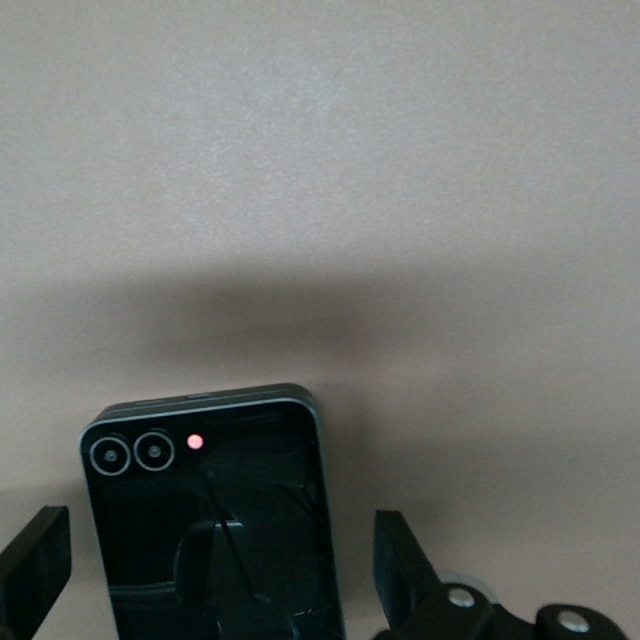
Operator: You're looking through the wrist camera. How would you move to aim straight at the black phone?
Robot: 0.2 cm to the left, 0.9 cm up.
